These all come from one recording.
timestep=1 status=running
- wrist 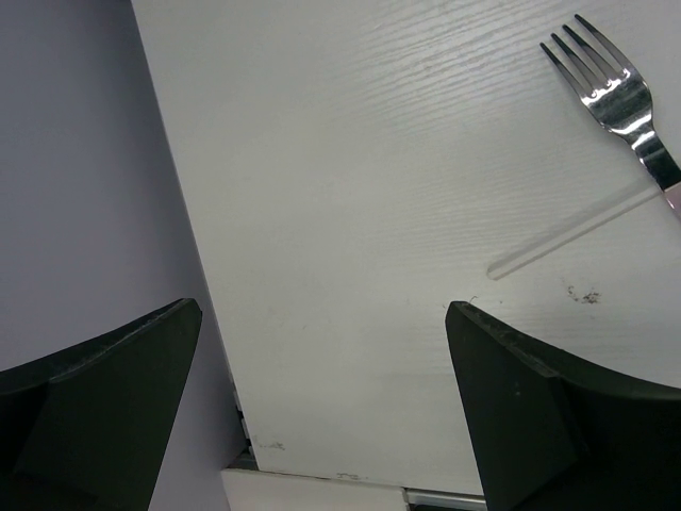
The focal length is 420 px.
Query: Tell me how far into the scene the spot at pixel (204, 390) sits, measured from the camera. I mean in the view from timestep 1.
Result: about 38.8 cm
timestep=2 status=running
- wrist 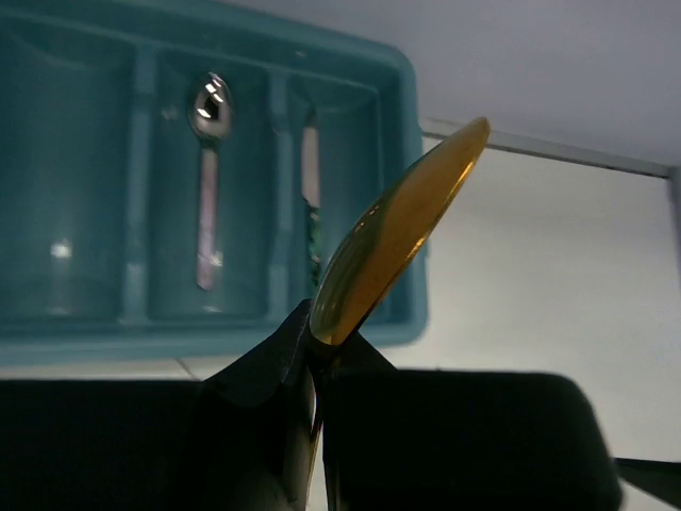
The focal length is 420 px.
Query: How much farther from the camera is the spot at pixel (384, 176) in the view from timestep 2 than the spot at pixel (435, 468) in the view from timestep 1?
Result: 13.2 cm
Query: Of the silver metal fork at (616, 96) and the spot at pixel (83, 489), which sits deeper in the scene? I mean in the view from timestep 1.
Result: the silver metal fork at (616, 96)
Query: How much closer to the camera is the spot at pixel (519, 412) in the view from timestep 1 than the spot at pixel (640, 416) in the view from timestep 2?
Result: 52.1 cm
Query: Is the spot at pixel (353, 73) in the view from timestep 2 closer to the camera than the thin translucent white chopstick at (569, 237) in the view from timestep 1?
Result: nope
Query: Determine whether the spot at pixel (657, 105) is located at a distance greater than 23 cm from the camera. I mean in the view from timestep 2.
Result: yep
